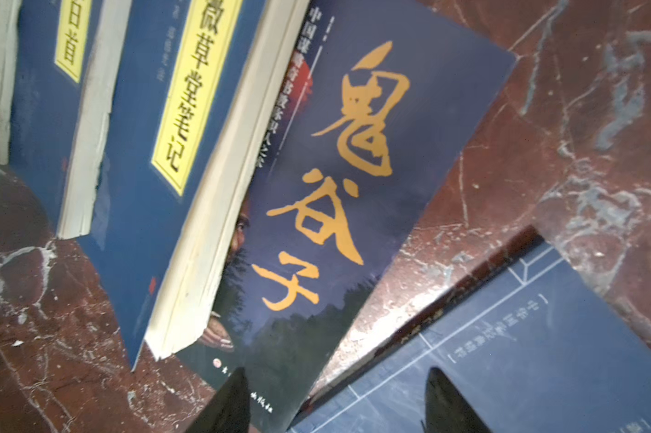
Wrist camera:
Question: Quick one: left or right to back the gripper off from the navy book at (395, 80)? Return JSON.
Answer: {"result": "left"}

Question: Would 20 cm of travel straight ahead put the fingertips short of the navy book? Return JSON.
Answer: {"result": false}

